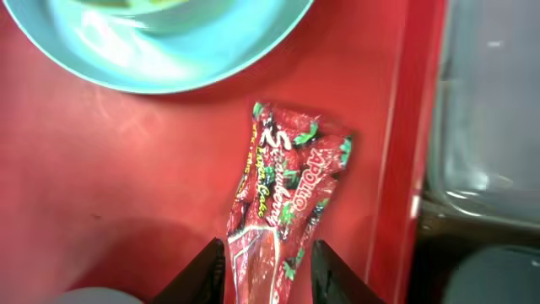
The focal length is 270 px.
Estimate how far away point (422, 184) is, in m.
0.142
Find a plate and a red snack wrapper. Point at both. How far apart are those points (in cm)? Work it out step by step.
Plate: pixel (171, 59), depth ≈ 15.5 cm
Red snack wrapper: pixel (300, 143), depth ≈ 14.5 cm
Gap across the image ≈ 8.7 cm
Depth gap = 15.5 − 14.5 = 1.0 cm
Distance = √(gap across the image² + depth gap²) = √(8.7² + 1.0²) = 8.8 cm
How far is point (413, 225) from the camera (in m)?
0.138
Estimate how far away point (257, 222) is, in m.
0.143
